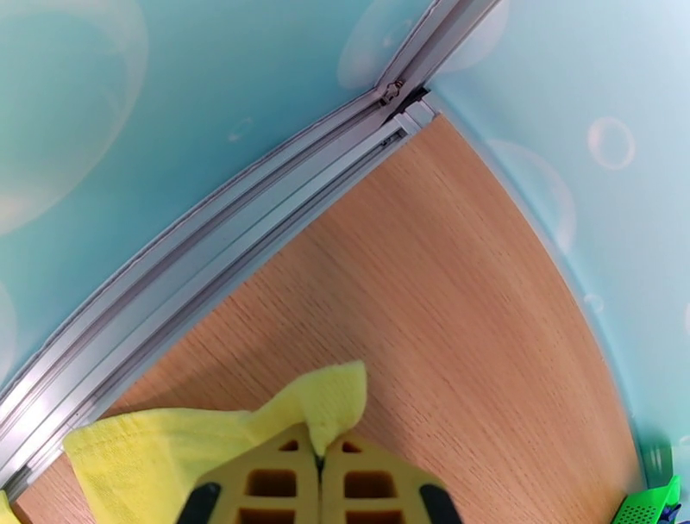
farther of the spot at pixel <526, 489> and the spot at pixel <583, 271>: The spot at pixel <583, 271>.
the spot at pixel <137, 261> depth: 20.3cm.
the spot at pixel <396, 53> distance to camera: 25.4cm.
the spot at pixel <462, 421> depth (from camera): 21.9cm.
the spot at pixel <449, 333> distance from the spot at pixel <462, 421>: 6.4cm.
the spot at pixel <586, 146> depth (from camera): 24.2cm.
